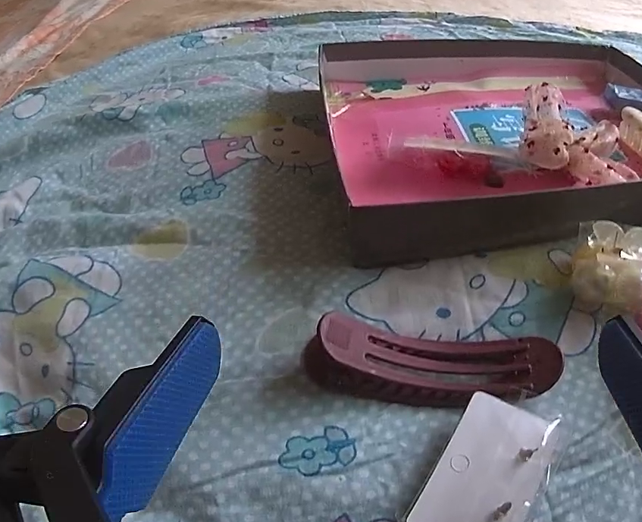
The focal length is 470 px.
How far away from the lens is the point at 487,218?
0.728ft

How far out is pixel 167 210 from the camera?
0.276 m

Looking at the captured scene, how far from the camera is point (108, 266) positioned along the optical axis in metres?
0.242

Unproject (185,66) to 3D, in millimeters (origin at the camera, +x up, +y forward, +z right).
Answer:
(192, 438, -146)

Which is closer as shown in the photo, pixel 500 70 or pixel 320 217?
pixel 320 217

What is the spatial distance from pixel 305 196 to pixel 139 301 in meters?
0.117

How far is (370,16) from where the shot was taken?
515 mm

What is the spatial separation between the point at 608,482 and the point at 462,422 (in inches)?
2.71

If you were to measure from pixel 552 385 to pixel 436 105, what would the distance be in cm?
25.4

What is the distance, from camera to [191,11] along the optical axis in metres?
0.585

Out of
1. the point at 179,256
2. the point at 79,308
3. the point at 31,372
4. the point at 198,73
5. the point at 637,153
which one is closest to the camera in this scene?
the point at 31,372

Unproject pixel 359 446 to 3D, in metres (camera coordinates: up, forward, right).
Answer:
(-0.074, 0.175, 0.013)

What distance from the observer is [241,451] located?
17.5cm

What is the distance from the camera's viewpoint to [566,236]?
0.784 feet

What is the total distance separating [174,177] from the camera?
300mm

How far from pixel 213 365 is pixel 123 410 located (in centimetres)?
3.8

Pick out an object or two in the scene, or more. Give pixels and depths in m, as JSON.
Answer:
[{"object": "white earring card", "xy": [474, 478], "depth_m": 0.154}, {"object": "glossy maroon hair clip", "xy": [433, 369], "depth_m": 0.191}]

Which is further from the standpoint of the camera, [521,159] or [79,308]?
[521,159]
